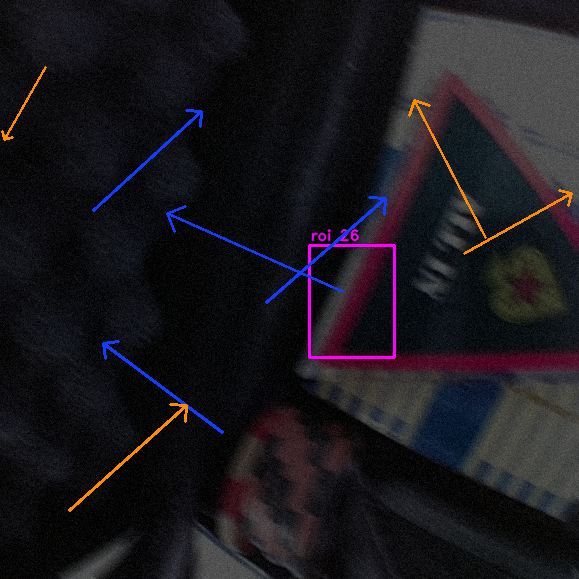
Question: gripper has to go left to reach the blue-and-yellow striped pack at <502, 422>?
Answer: Nope

